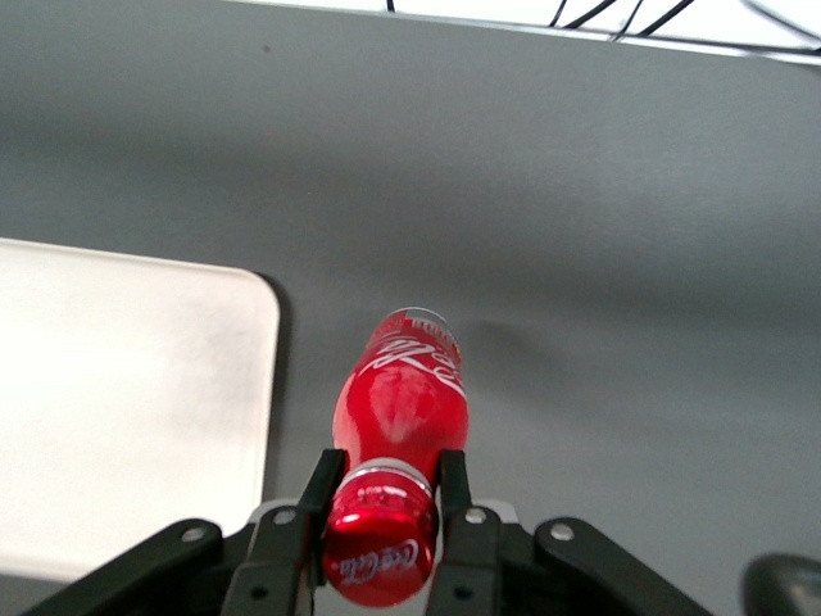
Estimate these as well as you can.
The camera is 38.3 cm above the table.
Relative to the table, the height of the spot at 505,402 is 0.0 cm.
